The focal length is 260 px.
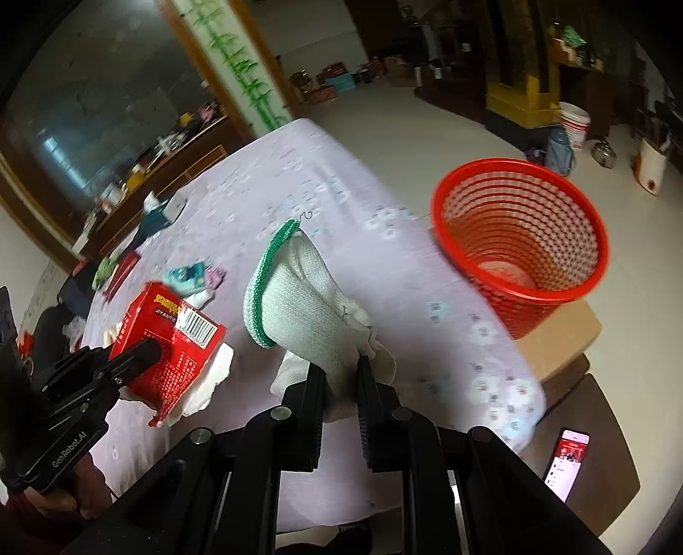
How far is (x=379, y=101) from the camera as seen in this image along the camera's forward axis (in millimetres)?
2522

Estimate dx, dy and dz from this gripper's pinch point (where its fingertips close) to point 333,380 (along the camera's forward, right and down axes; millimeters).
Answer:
(-25, -3, -1)

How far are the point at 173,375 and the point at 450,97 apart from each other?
2.97m

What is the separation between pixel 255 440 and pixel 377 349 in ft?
0.25

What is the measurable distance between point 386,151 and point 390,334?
6.460 ft

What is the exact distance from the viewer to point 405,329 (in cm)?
21.6

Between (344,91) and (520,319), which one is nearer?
(520,319)

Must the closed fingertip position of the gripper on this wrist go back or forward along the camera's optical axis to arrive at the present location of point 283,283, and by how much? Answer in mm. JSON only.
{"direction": "back", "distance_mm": 24}

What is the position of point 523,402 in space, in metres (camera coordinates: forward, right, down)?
(0.147, 0.140, 0.081)

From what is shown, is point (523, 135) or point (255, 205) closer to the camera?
point (255, 205)

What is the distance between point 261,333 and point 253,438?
50 mm

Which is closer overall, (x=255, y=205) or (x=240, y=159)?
(x=255, y=205)

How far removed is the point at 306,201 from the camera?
385 millimetres

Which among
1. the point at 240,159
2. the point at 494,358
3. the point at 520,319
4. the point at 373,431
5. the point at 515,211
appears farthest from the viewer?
the point at 240,159

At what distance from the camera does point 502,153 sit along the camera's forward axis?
4.558 ft

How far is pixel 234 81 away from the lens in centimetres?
86.6

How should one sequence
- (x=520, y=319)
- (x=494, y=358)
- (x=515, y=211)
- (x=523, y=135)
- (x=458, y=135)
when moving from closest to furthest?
1. (x=494, y=358)
2. (x=520, y=319)
3. (x=515, y=211)
4. (x=523, y=135)
5. (x=458, y=135)

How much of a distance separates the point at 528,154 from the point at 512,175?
170.9 cm

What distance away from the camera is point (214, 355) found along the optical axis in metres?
0.15

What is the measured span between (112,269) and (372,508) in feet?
3.06

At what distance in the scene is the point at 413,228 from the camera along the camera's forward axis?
0.28 metres

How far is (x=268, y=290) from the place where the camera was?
4.09 inches

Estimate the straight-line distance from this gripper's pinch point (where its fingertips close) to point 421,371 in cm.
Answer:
9.3

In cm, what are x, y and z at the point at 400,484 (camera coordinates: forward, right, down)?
(15.2, 4.7, 14.0)

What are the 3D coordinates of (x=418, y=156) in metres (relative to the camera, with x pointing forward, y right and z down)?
(1.629, 0.587, -0.990)

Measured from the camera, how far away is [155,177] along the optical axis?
0.92m

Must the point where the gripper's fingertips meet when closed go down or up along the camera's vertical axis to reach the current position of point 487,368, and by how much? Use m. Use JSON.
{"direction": "down", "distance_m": 0.020}
